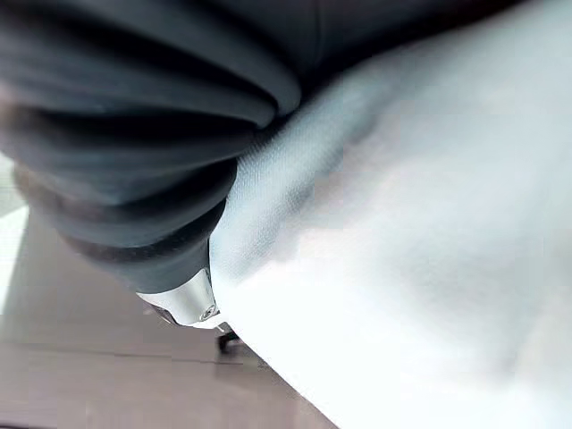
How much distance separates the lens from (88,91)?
0.040 meters

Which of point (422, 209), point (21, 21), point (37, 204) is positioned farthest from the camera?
point (422, 209)

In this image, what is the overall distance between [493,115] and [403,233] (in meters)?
0.042

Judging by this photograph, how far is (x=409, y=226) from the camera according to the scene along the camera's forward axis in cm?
8.4

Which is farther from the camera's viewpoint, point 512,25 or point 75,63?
point 512,25

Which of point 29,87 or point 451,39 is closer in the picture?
point 29,87

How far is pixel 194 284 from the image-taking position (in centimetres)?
10.3

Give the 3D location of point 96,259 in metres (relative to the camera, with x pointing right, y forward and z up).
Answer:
(-0.050, 0.073, -0.009)

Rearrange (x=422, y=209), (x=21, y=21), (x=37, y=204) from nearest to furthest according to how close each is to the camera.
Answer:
1. (x=21, y=21)
2. (x=37, y=204)
3. (x=422, y=209)

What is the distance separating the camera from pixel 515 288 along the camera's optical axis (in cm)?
8.5

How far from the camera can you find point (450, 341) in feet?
0.283

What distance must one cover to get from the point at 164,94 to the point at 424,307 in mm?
91

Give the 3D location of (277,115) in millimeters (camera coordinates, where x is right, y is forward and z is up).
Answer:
(-1, 74, 30)

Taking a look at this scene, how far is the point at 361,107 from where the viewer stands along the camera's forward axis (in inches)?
2.97

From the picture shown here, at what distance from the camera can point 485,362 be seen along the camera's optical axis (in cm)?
8.8

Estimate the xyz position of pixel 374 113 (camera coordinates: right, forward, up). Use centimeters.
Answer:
(2.7, 7.6, 3.2)

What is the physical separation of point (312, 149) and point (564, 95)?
0.069 meters

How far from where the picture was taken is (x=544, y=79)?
0.071 m

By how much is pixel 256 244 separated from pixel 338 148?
40 millimetres

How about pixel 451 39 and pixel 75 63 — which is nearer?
pixel 75 63

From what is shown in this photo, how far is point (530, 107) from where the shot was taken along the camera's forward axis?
7.5 cm
